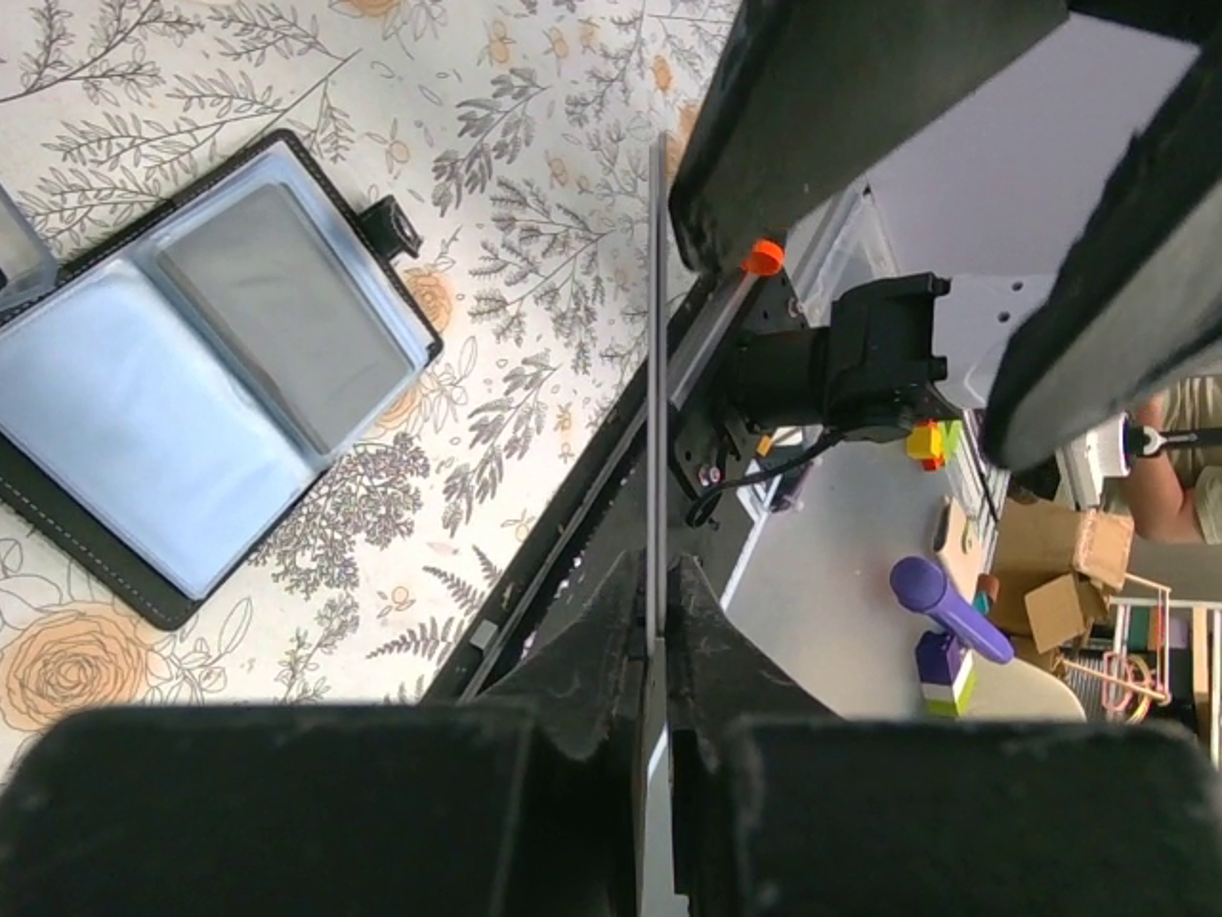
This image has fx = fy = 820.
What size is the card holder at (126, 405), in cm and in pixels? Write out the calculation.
Physical span ≈ 15.5 cm
Edges: (23, 512), (330, 186)
Apparent span = √((330 − 23)² + (512 − 186)²) = 448 px
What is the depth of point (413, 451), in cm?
35.0
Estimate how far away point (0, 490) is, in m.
0.230
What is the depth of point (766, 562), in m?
0.581
